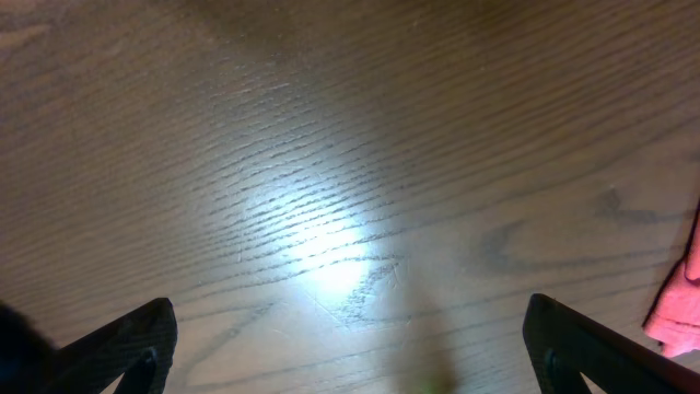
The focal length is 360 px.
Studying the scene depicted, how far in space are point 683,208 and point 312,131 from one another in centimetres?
22.5

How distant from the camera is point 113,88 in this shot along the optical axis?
0.169m

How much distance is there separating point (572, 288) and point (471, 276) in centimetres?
7.1

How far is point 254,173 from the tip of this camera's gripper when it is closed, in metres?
0.116

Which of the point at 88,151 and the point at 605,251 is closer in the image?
the point at 88,151

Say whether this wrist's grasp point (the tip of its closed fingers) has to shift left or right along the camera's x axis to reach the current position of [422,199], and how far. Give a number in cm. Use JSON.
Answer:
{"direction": "right", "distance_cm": 4.3}

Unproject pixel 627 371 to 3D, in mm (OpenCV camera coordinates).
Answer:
(49, 31, 62)

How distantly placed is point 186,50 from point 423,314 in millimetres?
205

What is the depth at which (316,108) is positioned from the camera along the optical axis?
0.177 metres

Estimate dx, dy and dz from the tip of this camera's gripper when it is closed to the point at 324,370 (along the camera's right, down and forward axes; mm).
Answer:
(-16, 90, 157)

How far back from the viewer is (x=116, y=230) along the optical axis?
0.199 metres

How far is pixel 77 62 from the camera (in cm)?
16.3

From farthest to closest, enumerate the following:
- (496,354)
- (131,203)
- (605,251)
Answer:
(496,354) → (605,251) → (131,203)

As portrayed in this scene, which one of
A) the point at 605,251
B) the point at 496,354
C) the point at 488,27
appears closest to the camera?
the point at 488,27

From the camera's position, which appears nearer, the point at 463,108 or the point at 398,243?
the point at 463,108

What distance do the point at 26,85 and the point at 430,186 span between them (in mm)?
206

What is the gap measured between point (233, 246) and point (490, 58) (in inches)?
6.71

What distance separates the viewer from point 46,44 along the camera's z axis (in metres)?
0.160

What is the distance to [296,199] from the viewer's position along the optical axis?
7.75 inches

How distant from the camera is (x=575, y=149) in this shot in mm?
192

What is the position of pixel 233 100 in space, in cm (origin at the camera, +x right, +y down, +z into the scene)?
(-5.6, -4.7, 17.4)

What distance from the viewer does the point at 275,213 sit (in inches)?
7.86

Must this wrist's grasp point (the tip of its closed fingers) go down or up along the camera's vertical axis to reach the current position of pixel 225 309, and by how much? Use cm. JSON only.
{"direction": "down", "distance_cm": 3.8}

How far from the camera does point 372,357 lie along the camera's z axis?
24.9cm

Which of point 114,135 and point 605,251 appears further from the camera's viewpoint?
point 605,251

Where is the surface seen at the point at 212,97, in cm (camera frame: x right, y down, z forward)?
(-6.5, -4.8, 17.3)

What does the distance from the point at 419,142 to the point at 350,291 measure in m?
0.102
